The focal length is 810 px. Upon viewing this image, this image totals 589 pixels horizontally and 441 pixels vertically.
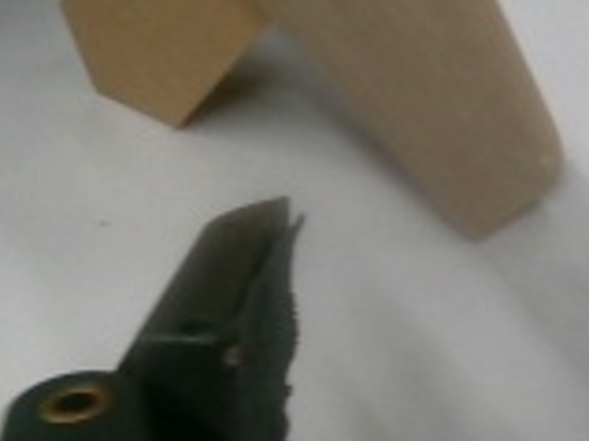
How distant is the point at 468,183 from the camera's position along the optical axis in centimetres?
16.2

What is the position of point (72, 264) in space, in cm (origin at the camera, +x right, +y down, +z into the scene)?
(-5.1, 1.0, 19.3)

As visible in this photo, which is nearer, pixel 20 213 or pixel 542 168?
pixel 542 168

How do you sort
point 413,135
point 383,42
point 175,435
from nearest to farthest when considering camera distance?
point 175,435, point 383,42, point 413,135

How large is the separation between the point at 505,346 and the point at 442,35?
0.231 feet

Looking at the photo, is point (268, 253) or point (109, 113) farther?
point (109, 113)

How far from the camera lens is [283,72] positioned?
22.0 cm

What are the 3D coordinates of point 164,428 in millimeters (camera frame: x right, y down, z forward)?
(-12, 19, 75)

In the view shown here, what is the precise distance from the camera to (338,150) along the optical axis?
202mm

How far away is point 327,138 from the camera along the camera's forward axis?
8.04 inches

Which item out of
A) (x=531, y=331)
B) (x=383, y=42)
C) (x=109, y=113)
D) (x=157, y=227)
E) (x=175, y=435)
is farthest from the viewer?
(x=109, y=113)

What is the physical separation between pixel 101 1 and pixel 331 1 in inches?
4.15

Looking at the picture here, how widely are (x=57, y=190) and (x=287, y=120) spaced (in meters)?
0.06

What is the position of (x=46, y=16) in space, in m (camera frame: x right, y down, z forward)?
(-0.072, -0.060, 0.246)

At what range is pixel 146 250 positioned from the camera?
0.19 m

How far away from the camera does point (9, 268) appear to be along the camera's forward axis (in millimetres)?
195

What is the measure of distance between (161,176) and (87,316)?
1.59 inches

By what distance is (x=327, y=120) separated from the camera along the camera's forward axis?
0.21m

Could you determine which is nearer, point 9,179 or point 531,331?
point 531,331

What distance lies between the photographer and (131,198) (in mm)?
202

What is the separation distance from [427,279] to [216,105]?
7.7cm

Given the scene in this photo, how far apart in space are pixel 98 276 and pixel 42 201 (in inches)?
1.12

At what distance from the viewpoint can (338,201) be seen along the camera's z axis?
0.632 ft
